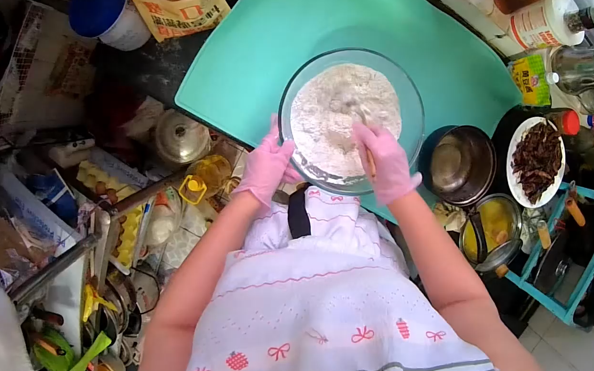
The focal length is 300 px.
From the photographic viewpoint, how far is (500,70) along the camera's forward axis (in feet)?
1.758

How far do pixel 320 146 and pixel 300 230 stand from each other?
0.721ft

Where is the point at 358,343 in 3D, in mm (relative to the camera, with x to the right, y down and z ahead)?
(47, 129, 210)

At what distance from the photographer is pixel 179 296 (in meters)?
0.334

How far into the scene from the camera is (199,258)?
374 mm

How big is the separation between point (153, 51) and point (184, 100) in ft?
0.515

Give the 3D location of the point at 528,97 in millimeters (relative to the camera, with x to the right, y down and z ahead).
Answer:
(507, -196, 480)

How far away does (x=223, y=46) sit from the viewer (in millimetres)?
549

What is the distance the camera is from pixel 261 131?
23.32 inches

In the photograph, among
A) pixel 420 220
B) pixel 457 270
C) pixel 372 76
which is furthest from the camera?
pixel 372 76

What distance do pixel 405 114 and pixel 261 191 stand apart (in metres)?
0.329

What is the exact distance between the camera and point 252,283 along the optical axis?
0.303m

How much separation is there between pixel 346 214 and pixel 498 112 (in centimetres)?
49.9

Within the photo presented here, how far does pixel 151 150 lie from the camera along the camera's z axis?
43.11 inches

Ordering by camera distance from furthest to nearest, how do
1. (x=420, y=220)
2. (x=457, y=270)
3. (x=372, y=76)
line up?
(x=372, y=76) → (x=420, y=220) → (x=457, y=270)

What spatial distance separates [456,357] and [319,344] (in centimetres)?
11.8

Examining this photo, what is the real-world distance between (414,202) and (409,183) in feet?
0.103

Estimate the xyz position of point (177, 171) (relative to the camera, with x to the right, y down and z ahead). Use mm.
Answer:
(-479, -53, 1111)

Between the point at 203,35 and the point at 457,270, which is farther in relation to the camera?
the point at 203,35

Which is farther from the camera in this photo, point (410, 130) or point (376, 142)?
point (410, 130)

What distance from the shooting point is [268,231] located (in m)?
0.445

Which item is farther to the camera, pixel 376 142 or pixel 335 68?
pixel 335 68

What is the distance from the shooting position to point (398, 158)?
1.437 feet
